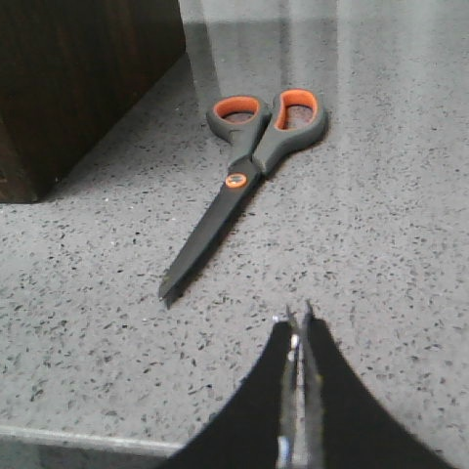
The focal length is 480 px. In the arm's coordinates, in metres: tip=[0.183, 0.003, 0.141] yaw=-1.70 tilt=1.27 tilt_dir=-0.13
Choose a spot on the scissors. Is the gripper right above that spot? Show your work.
Scissors: at (246, 173)
Spot straight below the gripper: (307, 451)
Gap right in the picture ≈ -0.030 m
Gap up in the picture ≈ 0.155 m
Picture right, in the arm's axes = (cos(yaw), sin(yaw)) = (cos(-1.70), sin(-1.70)) = (-0.129, -0.992)
Picture up, in the arm's axes = (-sin(yaw), cos(yaw)) = (0.992, -0.129)
Move = gap right * picture right + gap up * picture up = -0.030 * (-0.129, -0.992) + 0.155 * (0.992, -0.129) = (0.158, 0.010) m
New position = tip + move = (0.183, 0.003) + (0.158, 0.010) = (0.341, 0.013) m
Length of the move = sqrt(0.158^2 + 0.010^2) = 0.158 m
Lined up (within 0.02 m)? 0.158 >= 0.02, so no
